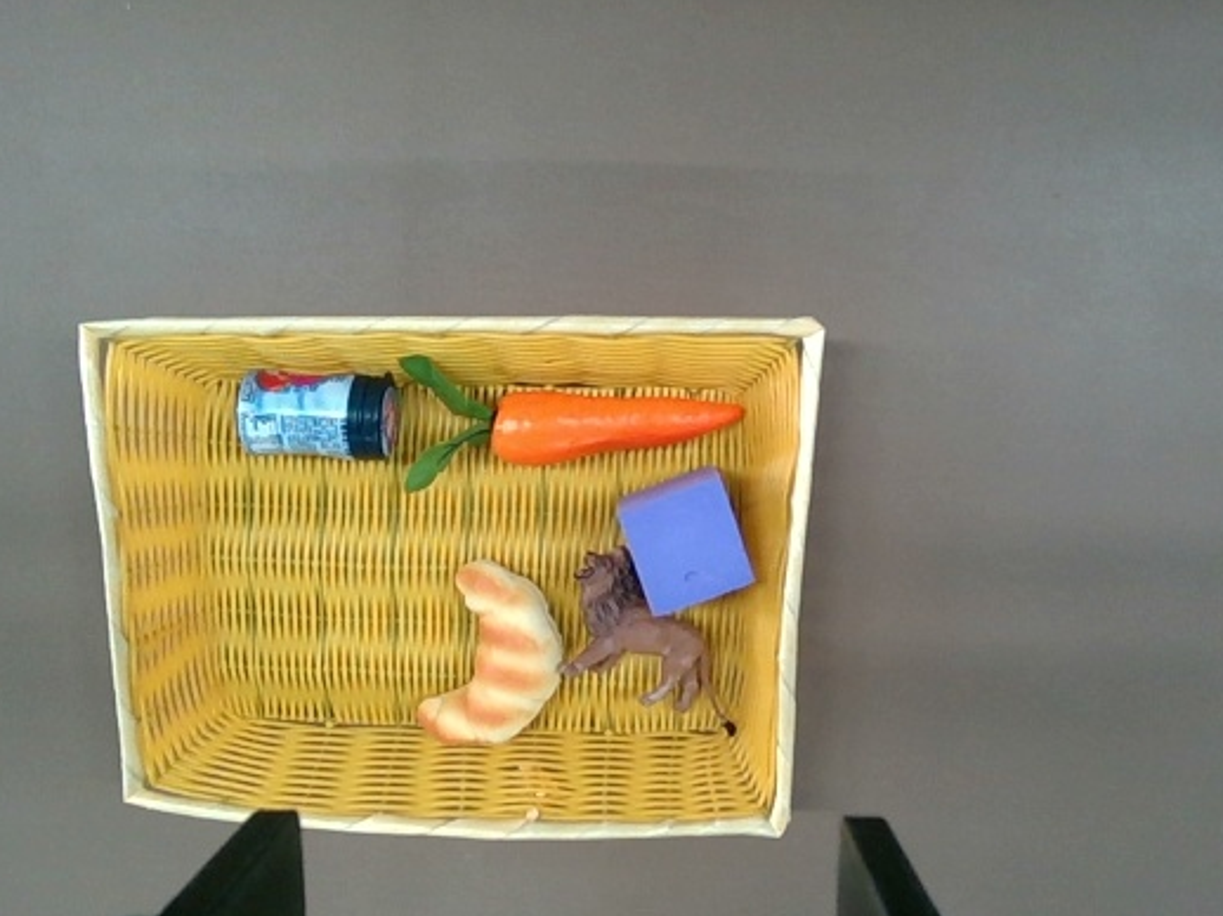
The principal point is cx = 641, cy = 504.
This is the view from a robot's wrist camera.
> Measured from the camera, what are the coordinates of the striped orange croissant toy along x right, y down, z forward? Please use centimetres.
[-7.2, 9.1, 53.3]
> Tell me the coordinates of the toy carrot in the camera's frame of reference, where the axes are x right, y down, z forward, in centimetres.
[-5.8, -4.2, 51.3]
